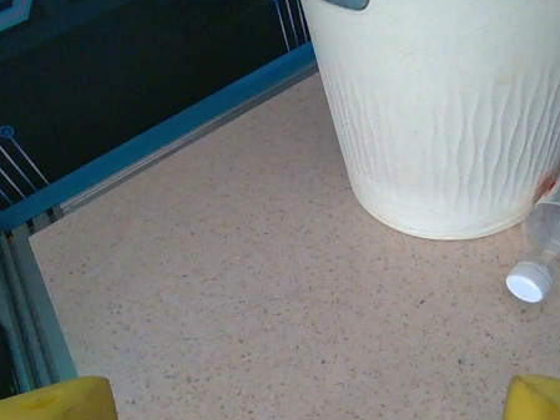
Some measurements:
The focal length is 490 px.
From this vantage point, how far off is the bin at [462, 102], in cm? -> 34.9 cm
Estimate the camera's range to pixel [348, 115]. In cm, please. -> 43.4 cm
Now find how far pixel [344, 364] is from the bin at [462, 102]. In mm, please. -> 233 mm
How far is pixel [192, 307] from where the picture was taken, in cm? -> 49.4 cm
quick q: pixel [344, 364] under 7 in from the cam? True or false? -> False
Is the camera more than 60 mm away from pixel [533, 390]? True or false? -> True
